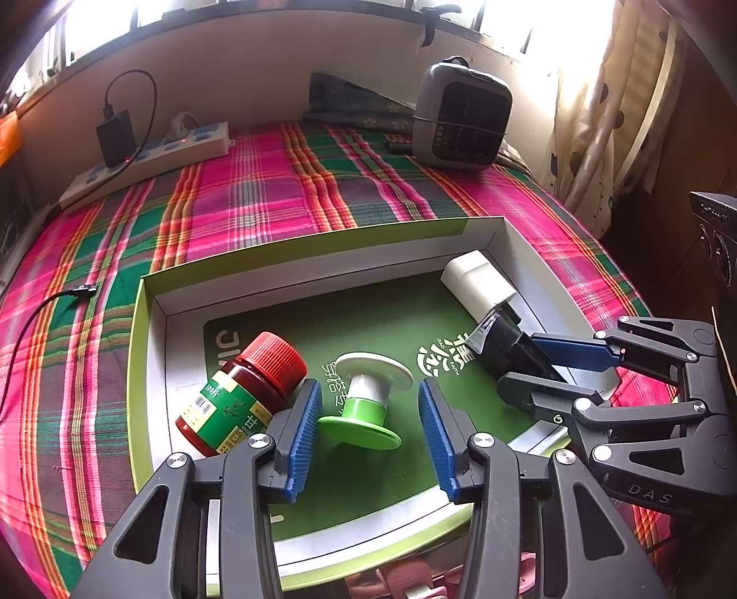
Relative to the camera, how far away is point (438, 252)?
0.614 feet

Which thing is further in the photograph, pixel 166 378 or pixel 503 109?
pixel 503 109

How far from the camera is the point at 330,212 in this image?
215mm

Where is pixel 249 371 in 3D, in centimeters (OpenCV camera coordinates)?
(-4.5, 2.2, 10.0)

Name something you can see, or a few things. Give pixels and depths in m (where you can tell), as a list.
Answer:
- white charger plug [479,281]: 0.160 m
- red-capped bottle [240,392]: 0.093 m
- shallow lime-edged box [323,258]: 0.156 m
- power strip [152,157]: 0.222 m
- grey heater [461,120]: 0.246 m
- loose cable [82,291]

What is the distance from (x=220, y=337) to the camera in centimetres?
13.8

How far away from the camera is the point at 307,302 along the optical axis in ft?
0.524

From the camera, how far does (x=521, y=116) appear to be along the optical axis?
43.9 cm

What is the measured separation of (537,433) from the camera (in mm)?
130

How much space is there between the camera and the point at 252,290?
0.487ft

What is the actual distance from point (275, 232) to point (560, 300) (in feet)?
0.673

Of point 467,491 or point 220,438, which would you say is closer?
point 467,491

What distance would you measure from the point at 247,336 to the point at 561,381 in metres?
0.174

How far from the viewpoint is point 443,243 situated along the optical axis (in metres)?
0.184

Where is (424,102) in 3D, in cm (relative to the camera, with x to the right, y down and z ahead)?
(6.1, -22.6, 24.0)

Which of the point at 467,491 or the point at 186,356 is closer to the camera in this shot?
the point at 467,491

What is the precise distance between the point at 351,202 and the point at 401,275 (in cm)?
9.2

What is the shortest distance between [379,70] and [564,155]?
36.1cm
